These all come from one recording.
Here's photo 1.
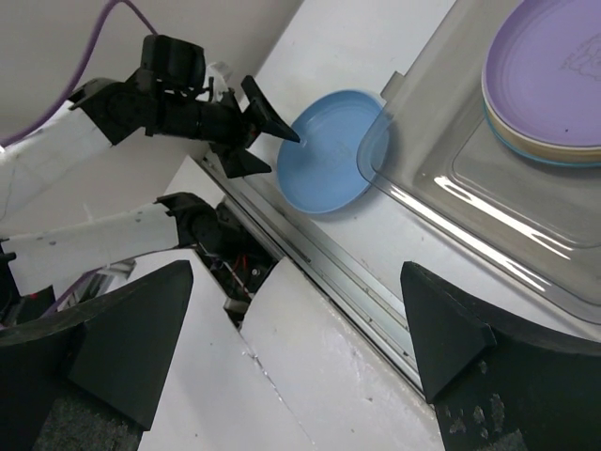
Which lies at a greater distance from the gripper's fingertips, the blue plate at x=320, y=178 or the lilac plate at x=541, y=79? The blue plate.
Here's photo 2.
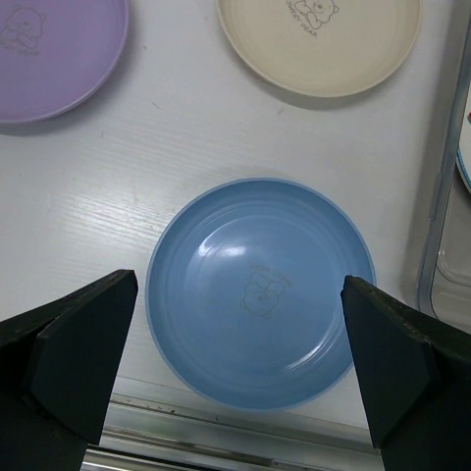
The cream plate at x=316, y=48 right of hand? Yes.
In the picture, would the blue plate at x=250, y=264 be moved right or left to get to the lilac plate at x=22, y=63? Left.
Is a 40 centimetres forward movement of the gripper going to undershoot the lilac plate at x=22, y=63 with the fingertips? No.
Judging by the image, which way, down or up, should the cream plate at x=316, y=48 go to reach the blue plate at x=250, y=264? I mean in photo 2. Down.
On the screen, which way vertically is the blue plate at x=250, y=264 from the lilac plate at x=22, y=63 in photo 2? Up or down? Down.
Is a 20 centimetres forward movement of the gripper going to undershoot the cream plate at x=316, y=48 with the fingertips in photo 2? Yes.
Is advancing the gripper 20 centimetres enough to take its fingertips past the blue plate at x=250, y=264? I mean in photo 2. Yes.
